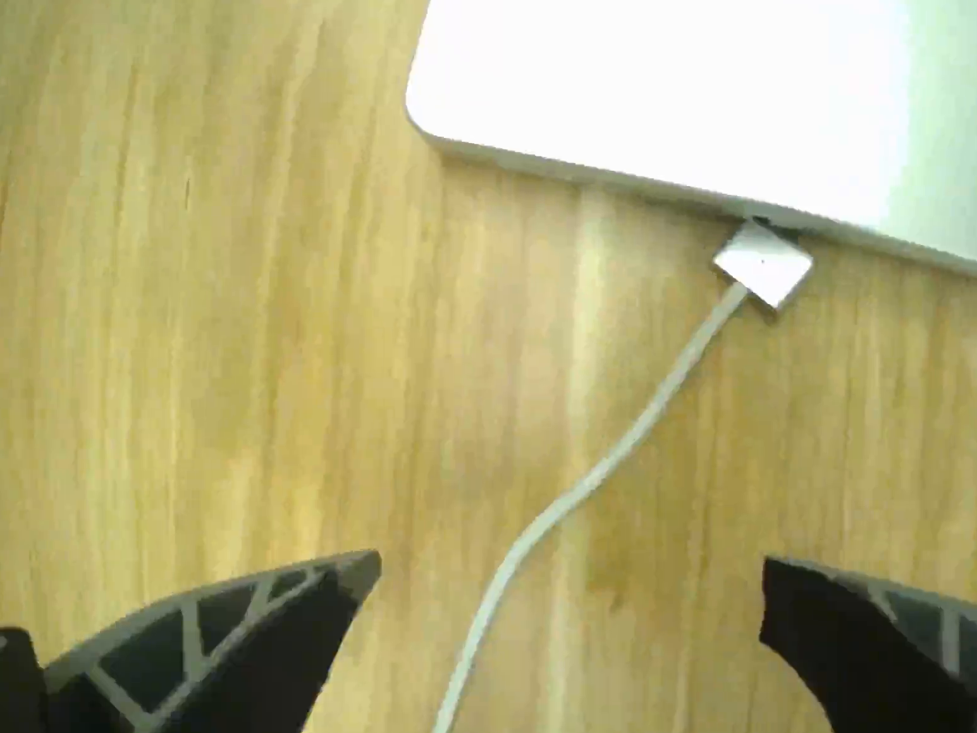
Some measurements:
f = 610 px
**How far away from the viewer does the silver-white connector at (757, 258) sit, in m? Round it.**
The camera is 0.12 metres from the silver-white connector at (757, 258).

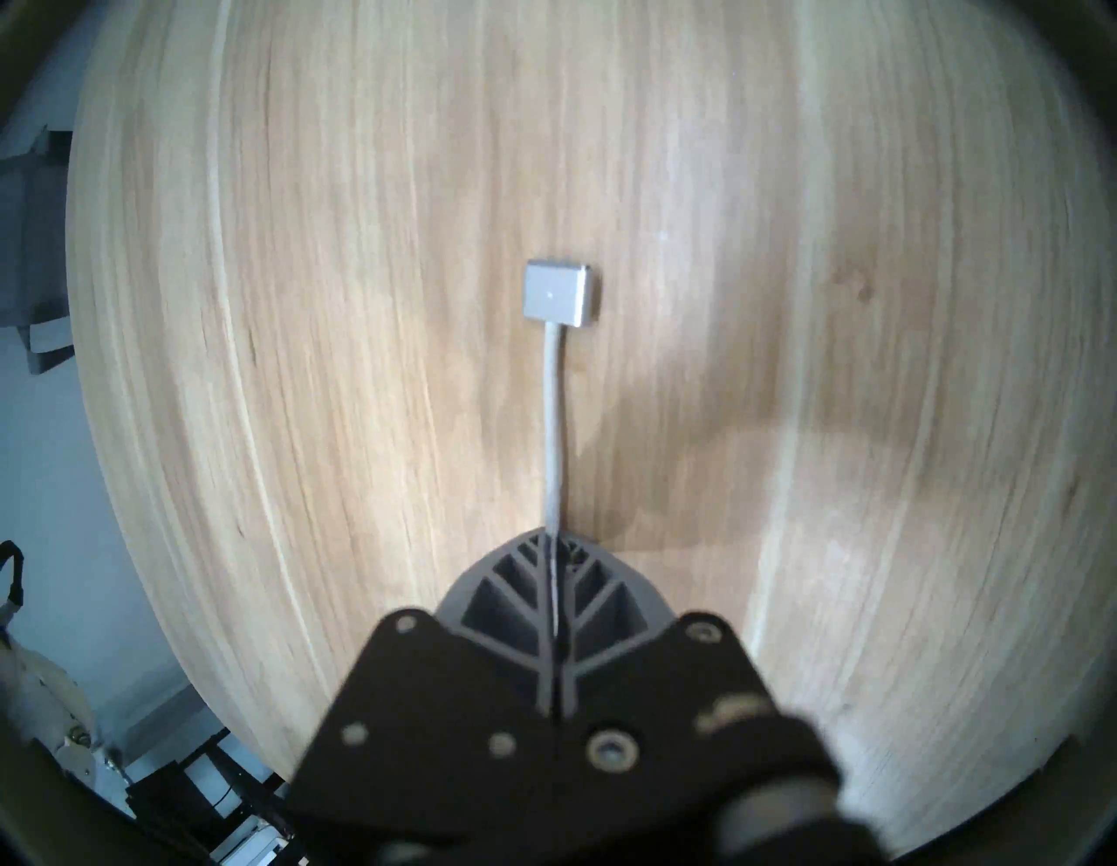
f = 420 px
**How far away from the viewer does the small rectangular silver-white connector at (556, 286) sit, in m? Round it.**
The camera is 0.10 metres from the small rectangular silver-white connector at (556, 286).

